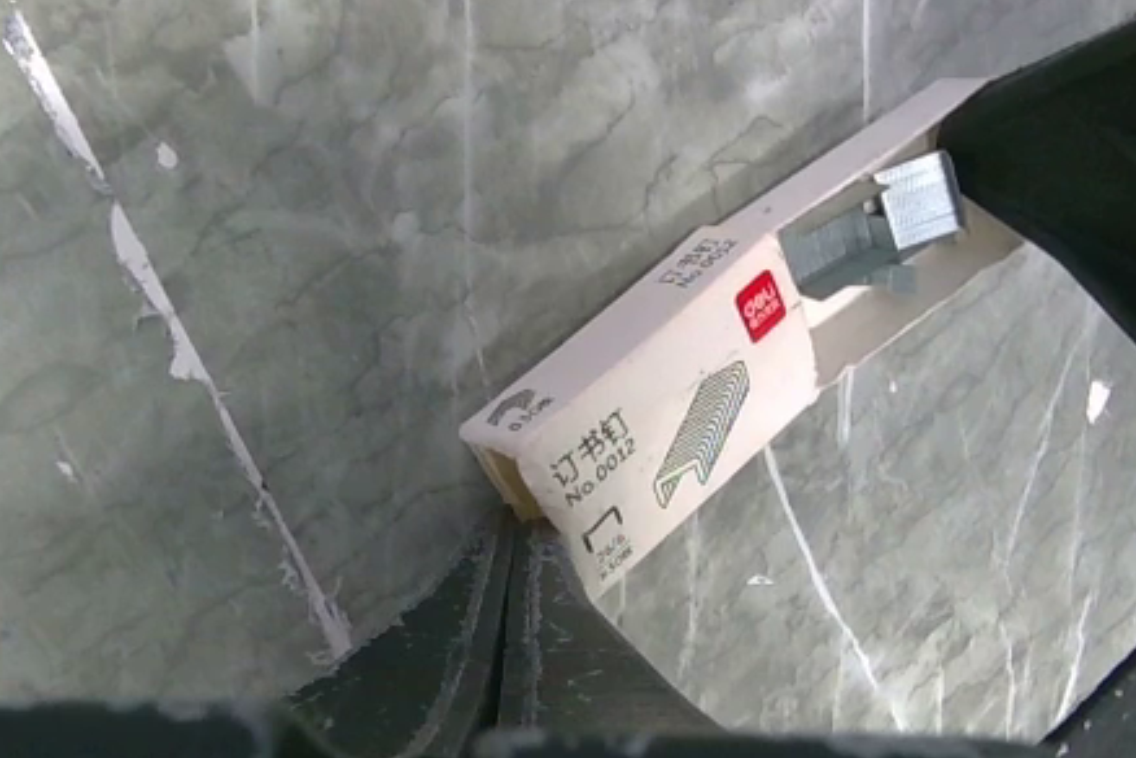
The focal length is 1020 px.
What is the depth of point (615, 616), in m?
0.168
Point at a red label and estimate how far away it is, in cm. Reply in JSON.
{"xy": [761, 307], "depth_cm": 14.8}
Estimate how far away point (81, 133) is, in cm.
11.6
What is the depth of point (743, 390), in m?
0.149
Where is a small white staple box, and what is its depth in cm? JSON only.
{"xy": [610, 442], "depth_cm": 13.8}
